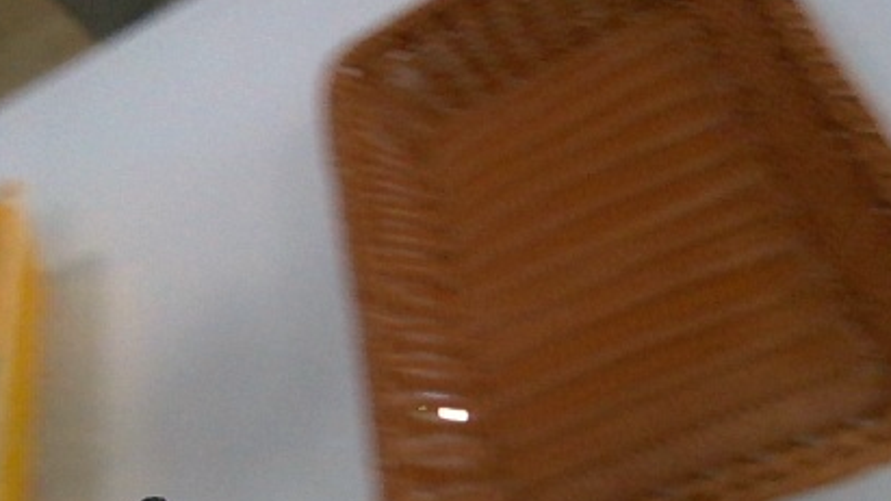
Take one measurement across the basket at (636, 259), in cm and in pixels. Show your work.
True size ≈ 23.2 cm
Opposite edges: (359, 310), (883, 134)
Apparent size = sqrt((883 - 359)^2 + (310 - 134)^2) = 553 px
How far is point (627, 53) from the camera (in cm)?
48.2
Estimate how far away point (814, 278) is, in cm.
38.0
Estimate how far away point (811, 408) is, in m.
0.35
